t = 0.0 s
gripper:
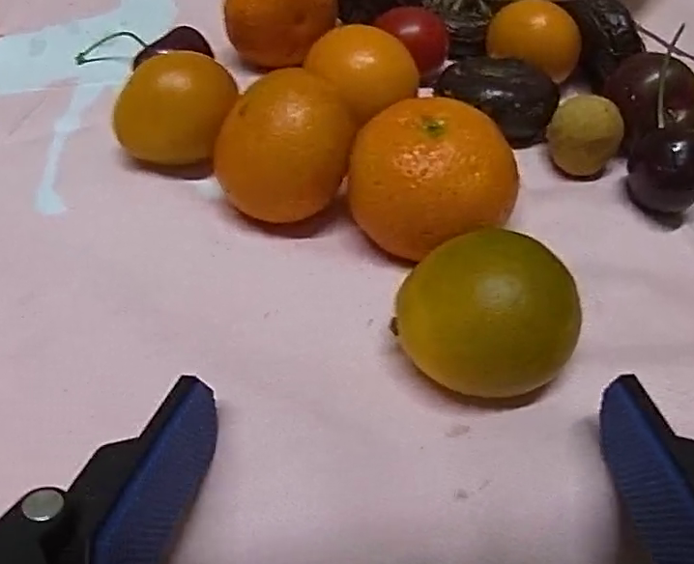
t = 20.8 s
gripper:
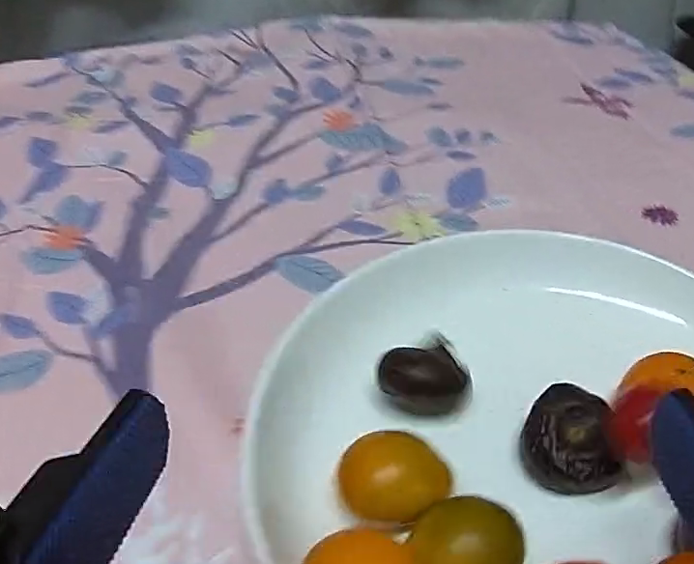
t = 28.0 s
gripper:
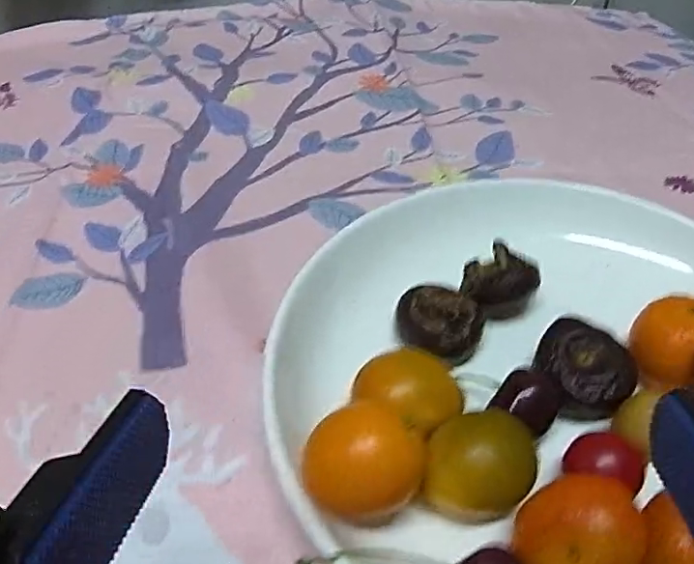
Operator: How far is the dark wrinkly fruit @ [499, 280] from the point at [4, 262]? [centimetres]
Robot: 27.0cm.
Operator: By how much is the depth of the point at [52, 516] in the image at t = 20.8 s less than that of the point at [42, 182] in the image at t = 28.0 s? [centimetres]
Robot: 28.8cm.
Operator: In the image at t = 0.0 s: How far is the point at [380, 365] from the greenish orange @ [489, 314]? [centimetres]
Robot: 3.4cm.
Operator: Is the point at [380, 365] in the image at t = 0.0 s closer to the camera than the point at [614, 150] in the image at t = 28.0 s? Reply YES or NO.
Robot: YES.
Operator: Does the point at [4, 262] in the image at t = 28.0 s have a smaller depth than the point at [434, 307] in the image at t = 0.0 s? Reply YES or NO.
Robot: NO.
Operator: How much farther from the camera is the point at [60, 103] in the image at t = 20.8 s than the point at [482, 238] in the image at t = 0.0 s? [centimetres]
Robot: 36.3cm.
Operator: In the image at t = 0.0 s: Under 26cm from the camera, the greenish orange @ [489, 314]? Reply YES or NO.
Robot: YES.
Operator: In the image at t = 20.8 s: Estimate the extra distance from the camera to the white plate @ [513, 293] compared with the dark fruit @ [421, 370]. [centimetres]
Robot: 5.7cm.
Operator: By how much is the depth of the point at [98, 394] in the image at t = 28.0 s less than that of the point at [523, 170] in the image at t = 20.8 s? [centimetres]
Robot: 17.6cm.
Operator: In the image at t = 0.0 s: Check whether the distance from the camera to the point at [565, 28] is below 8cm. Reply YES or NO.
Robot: NO.
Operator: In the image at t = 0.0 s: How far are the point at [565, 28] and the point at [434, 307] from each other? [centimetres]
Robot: 13.8cm.
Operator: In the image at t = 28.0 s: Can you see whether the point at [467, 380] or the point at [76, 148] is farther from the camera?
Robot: The point at [76, 148].
